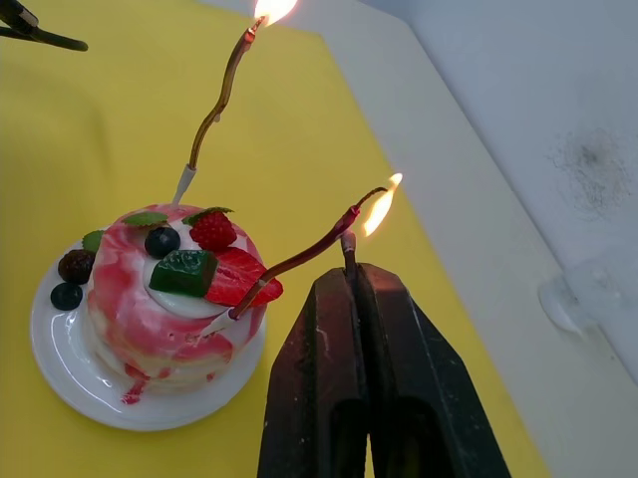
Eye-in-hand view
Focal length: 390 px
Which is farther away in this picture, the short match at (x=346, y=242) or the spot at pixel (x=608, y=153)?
the spot at pixel (x=608, y=153)
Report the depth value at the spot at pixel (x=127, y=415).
about 18.7 centimetres
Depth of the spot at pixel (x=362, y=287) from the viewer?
about 8.3 centimetres
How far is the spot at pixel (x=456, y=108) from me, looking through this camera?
about 64.1 centimetres
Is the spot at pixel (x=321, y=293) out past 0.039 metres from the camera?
yes
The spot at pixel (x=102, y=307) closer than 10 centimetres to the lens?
no
